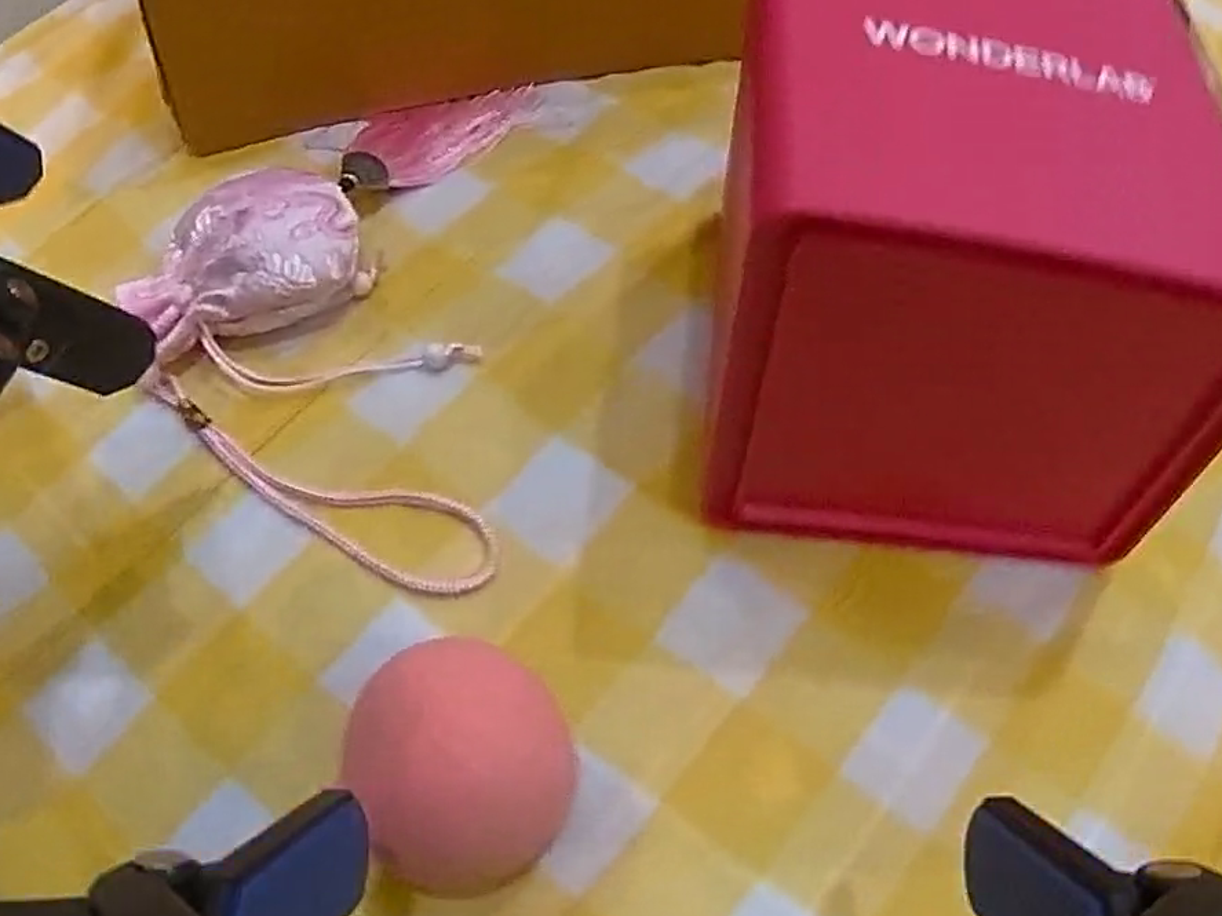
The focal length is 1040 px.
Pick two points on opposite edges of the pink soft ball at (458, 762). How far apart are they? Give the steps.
Actual size ≈ 5.1 cm
Edge pixels: (401, 652), (517, 876)
Size in pixels = √((517 − 401)² + (876 − 652)²) = 252 px
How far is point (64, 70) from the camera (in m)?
0.34
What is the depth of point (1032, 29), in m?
0.20
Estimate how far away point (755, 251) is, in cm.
18.5
